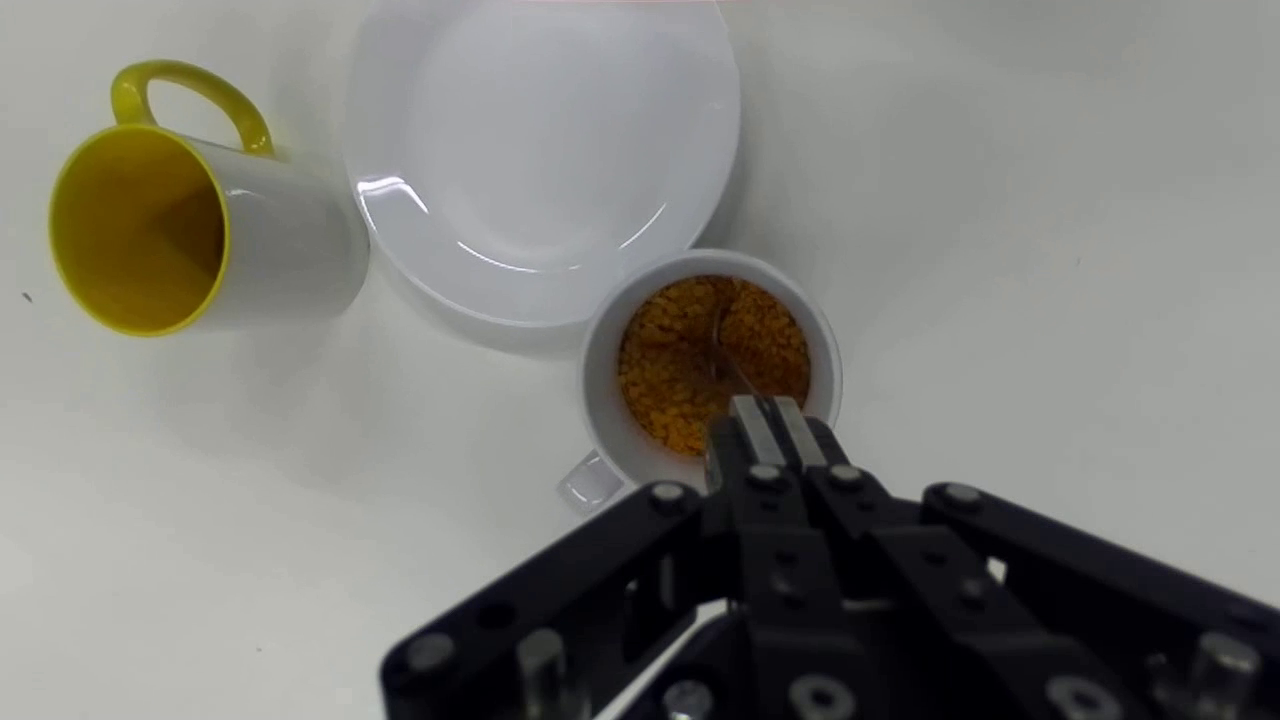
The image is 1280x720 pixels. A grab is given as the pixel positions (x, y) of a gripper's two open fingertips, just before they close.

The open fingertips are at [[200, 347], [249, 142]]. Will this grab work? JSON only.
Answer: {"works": true}

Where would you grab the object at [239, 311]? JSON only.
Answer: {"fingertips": [[194, 343], [202, 129]]}

